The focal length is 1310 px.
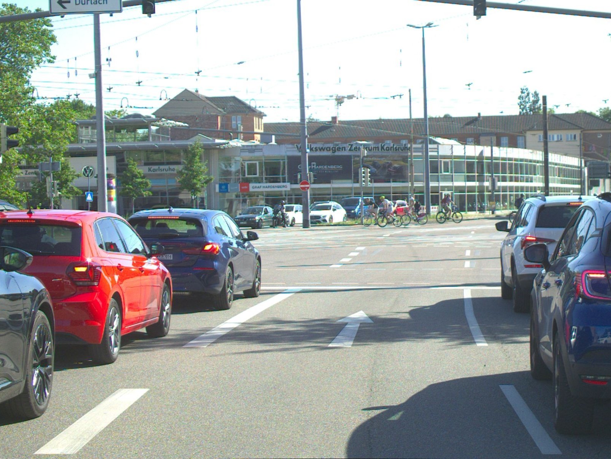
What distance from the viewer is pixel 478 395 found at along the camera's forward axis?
34.1ft

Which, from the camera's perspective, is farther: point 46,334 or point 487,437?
point 46,334

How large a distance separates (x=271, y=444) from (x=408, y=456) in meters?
0.90

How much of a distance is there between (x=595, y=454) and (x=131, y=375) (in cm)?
484

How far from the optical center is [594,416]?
8.12m

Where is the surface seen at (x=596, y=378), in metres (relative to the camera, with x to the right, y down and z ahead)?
(1.75, 0.89, 7.85)

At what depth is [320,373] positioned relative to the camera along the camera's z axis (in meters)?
11.8

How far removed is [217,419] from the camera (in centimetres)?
924

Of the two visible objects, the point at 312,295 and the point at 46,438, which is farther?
the point at 312,295

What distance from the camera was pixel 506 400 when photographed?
10.2 metres

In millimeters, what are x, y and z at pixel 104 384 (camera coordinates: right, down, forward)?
(-1687, 1296, 11021)

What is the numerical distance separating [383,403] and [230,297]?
895 centimetres

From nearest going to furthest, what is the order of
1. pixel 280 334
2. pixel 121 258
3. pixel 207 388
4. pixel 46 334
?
1. pixel 46 334
2. pixel 207 388
3. pixel 121 258
4. pixel 280 334

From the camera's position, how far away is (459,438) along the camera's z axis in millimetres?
8705

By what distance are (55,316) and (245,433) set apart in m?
1.81

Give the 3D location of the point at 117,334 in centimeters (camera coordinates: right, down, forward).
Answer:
(-172, 95, 1199)

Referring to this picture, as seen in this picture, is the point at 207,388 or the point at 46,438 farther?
the point at 207,388

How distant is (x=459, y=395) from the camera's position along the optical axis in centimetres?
1044

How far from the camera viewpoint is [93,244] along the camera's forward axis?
1210 cm

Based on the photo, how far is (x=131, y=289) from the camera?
40.5 ft

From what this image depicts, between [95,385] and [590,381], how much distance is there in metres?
4.64

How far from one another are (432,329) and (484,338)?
126cm

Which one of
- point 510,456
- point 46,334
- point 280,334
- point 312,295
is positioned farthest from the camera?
point 312,295
